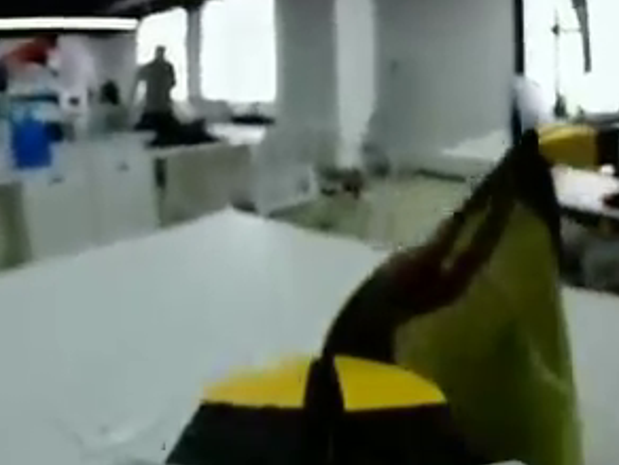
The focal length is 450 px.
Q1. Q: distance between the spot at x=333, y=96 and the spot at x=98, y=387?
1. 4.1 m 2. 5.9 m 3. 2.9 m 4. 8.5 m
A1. 1

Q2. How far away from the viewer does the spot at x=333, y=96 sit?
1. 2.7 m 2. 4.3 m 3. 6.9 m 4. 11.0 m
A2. 2

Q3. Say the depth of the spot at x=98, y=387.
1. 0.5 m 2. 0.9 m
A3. 1

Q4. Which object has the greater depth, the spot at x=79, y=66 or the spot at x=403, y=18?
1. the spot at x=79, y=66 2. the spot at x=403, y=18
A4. 1

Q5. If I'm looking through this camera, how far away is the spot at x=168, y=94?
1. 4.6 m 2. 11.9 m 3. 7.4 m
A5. 1

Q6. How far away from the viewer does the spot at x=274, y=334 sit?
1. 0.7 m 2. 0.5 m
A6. 1

